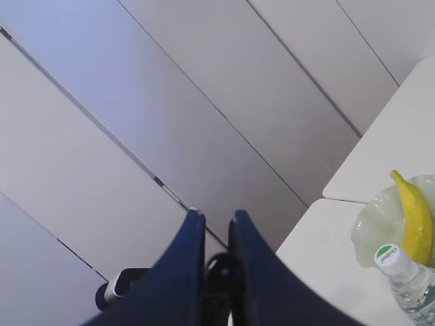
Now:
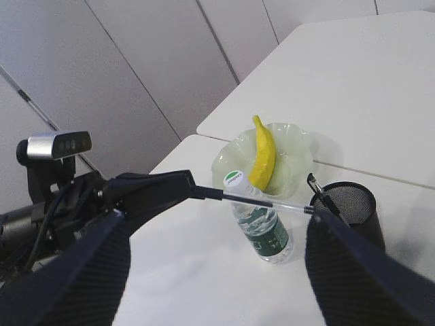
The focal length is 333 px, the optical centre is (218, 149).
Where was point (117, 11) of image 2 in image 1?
[228, 92]
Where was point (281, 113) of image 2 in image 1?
[424, 161]
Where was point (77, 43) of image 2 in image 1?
[197, 127]
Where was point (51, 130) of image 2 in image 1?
[182, 208]
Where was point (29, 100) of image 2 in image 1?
[163, 184]
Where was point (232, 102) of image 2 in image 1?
[358, 157]
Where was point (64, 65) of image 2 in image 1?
[188, 149]
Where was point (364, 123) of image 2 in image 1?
out of view
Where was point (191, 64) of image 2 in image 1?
[303, 125]
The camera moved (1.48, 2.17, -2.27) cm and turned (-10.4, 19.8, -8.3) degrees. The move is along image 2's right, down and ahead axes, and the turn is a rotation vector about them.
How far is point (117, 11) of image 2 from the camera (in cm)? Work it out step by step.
Match in image 1: (228, 92)
Lens distortion: small
Corrected for the turn = (228, 92) rotated by (10.4, -19.8, 8.3) degrees = (121, 16)
Shift in y = 16 − 11 = 5 px, too small to triangulate
Depth by eye ≈ 132.8 cm
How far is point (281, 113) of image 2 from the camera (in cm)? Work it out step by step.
Match in image 1: (424, 161)
Lens distortion: small
Corrected for the turn = (424, 161) rotated by (10.4, -19.8, 8.3) degrees = (290, 121)
Shift in x = 290 − 281 = 9 px, too small to triangulate
Depth by eye ≈ 85.2 cm
